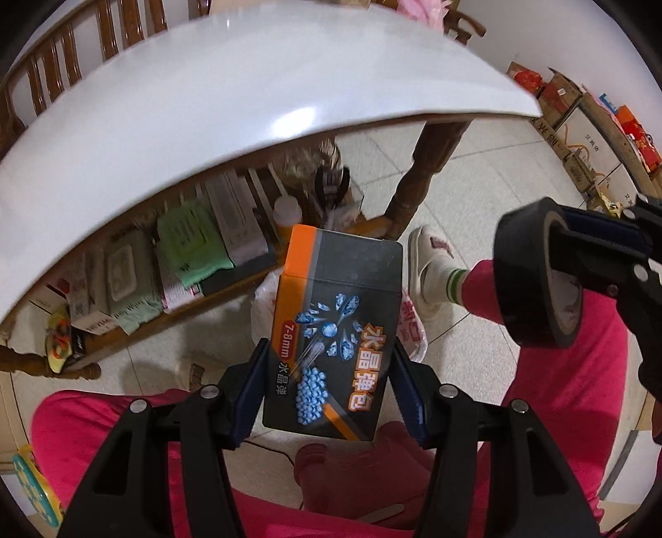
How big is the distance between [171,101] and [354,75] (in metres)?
0.127

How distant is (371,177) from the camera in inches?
29.24

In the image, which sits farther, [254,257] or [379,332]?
[254,257]

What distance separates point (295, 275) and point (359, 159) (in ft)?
2.557

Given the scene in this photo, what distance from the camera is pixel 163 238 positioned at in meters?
0.377

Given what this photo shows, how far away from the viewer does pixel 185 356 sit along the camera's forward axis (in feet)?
1.610

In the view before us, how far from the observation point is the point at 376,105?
0.126 m

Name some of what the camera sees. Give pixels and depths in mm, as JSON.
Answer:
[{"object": "bag", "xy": [413, 335], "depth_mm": 393}, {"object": "tape roll", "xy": [538, 272], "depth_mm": 51}]

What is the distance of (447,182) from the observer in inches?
30.23

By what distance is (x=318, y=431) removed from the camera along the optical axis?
96 mm

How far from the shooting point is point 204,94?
0.118m

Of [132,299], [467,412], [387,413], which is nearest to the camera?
[467,412]

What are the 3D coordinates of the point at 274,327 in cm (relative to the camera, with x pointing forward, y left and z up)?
(9.8, 2.2, -1.9)

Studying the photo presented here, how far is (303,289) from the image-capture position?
99mm

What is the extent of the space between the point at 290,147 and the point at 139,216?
0.092 meters

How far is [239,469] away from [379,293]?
62.1cm

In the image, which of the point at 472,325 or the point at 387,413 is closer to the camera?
the point at 387,413

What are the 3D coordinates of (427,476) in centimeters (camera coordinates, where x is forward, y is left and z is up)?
(26.5, -14.2, -28.7)
